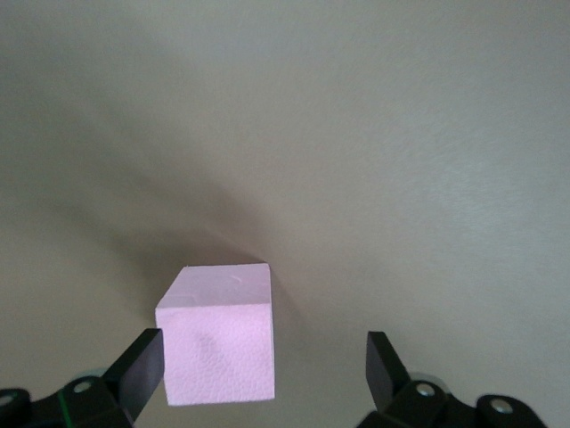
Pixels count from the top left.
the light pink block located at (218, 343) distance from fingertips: 2.8 cm
